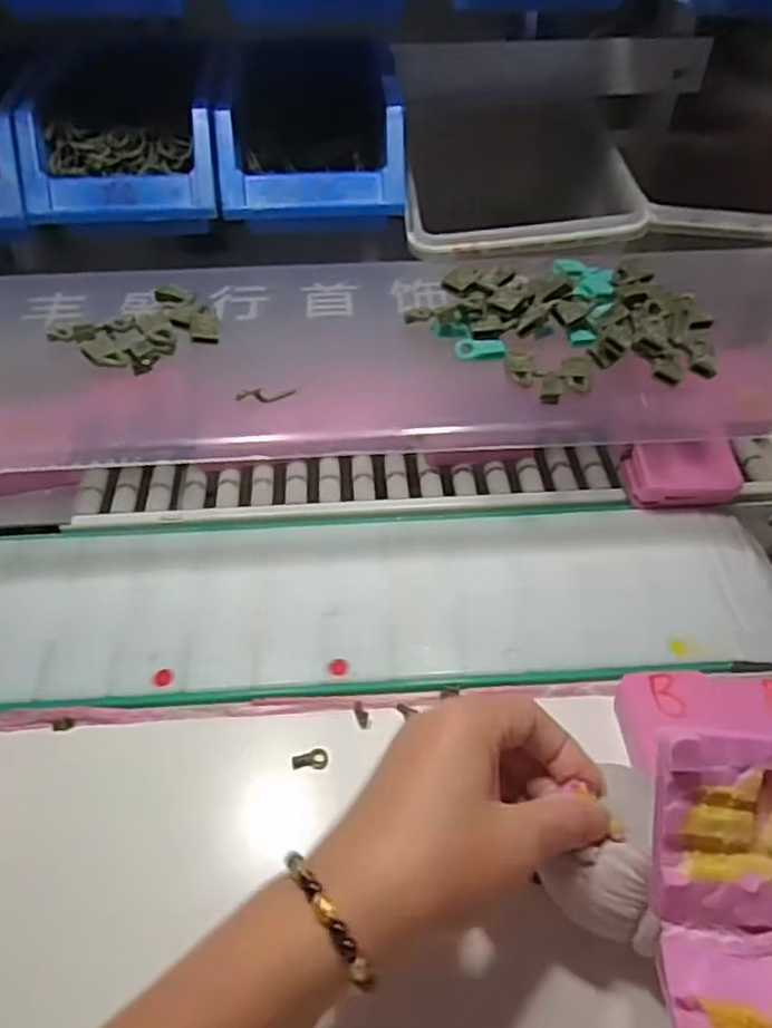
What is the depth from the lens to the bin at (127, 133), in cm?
50.8
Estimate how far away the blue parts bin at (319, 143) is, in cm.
50.7
